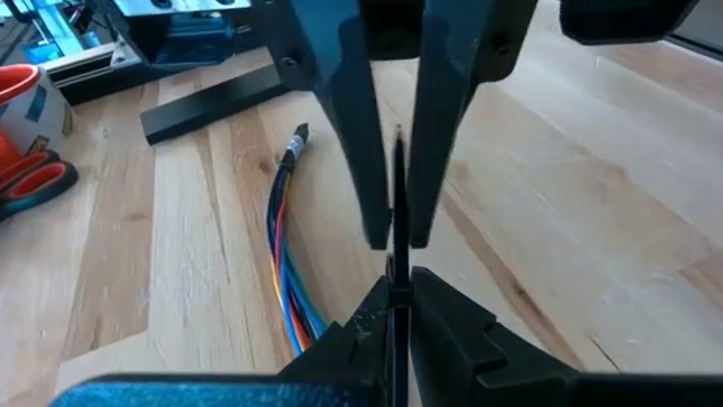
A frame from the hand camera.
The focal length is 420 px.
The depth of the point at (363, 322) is 0.07 meters.
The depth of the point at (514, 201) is 0.23 meters.
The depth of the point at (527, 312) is 0.18 meters.
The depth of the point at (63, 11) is 1.70 meters.
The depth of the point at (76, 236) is 0.28 meters.
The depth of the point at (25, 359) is 0.21 meters.
